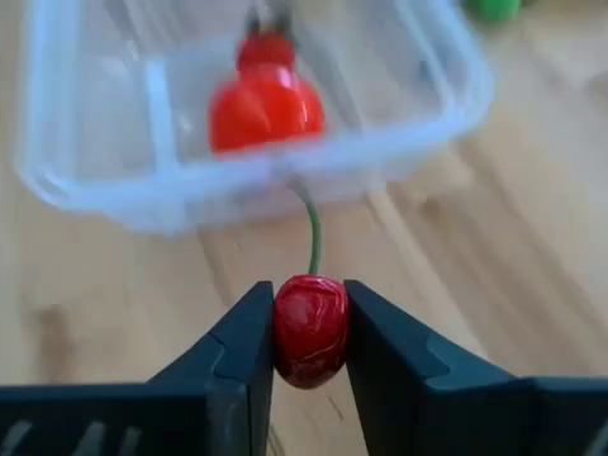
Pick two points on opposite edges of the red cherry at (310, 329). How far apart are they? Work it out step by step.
Actual span ~ 2.6 cm
Edges: (310, 275), (310, 388)
Span in the image = 388 - 275 = 113 px
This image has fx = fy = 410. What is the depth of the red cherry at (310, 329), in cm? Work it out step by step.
Distance from the camera = focal length * actual span / span in the image = 410 * 2.6 / 113 = 9.4 cm
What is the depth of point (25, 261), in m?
0.205
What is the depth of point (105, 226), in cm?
21.1
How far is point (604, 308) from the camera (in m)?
0.178
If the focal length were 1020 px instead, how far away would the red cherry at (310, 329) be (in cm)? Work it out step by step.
Distance from the camera = focal length * actual span / span in the image = 1020 * 2.6 / 113 = 23.5 cm
